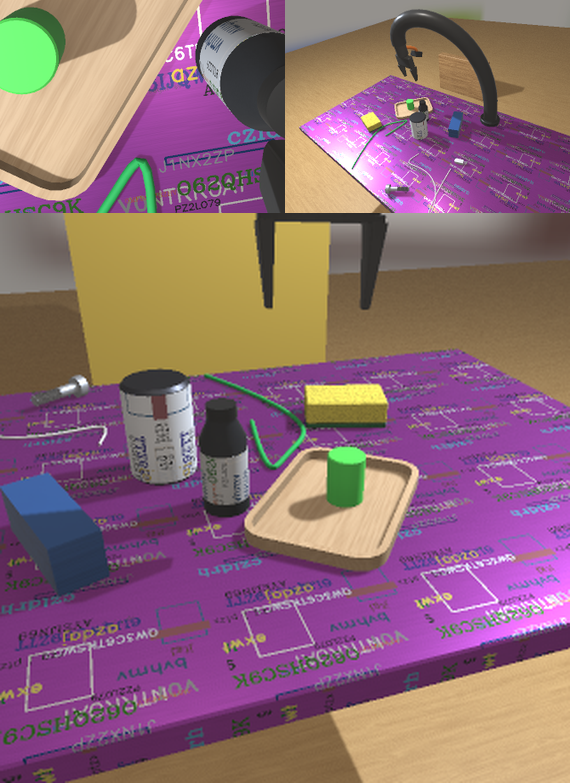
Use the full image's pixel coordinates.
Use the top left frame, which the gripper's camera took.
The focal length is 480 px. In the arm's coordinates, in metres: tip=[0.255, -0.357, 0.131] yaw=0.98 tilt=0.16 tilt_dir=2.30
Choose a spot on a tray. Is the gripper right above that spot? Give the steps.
Tray: pixel (100, 14)
Where the gripper would land: (92, 30)
Error right in the image: about 0.006 m
Error up in the image: about 0.010 m
Image right, in the arm's axes = (cos(yaw), sin(yaw)) = (cos(0.98), sin(0.98)) = (0.557, 0.830)
Image up, in the arm's axes = (-sin(yaw), cos(yaw)) = (-0.830, 0.557)
Move = error right * image right + error up * image up = 0.006 * (0.557, 0.830) + 0.010 * (-0.830, 0.557) = (-0.005, 0.011) m
Goal = tip + move = (0.255, -0.357) + (-0.005, 0.011) = (0.250, -0.346) m
Length of the move = sqrt((-0.005)^2 + 0.011^2) = 0.012 m
Lined up (within 0.02 m)? 0.012 < 0.02, so yes
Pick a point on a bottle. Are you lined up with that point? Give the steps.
Bottle: pixel (266, 78)
Where the gripper would land: (92, 30)
Error right in the image: about 0.075 m
Error up in the image: about -0.006 m
Image right, in the arm's axes = (cos(yaw), sin(yaw)) = (cos(0.98), sin(0.98)) = (0.557, 0.830)
Image up, in the arm's axes = (-sin(yaw), cos(yaw)) = (-0.830, 0.557)
Move = error right * image right + error up * image up = 0.075 * (0.557, 0.830) + (-0.006) * (-0.830, 0.557) = (0.047, 0.059) m
Goal = tip + move = (0.255, -0.357) + (0.047, 0.059) = (0.302, -0.298) m
Length of the move = sqrt(0.047^2 + 0.059^2) = 0.075 m
Lined up (within 0.02 m)? 0.075 >= 0.02, so no
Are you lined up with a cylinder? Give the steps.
Cylinder: pixel (23, 51)
Where the gripper would land: (92, 30)
Error right in the image: about -0.034 m
Error up in the image: about -0.002 m
Image right, in the arm's axes = (cos(yaw), sin(yaw)) = (cos(0.98), sin(0.98)) = (0.557, 0.830)
Image up, in the arm's axes = (-sin(yaw), cos(yaw)) = (-0.830, 0.557)
Move = error right * image right + error up * image up = -0.034 * (0.557, 0.830) + (-0.002) * (-0.830, 0.557) = (-0.017, -0.029) m
Goal = tip + move = (0.255, -0.357) + (-0.017, -0.029) = (0.238, -0.386) m
Length of the move = sqrt((-0.017)^2 + (-0.029)^2) = 0.034 m
Lined up (within 0.02 m)? 0.034 >= 0.02, so no
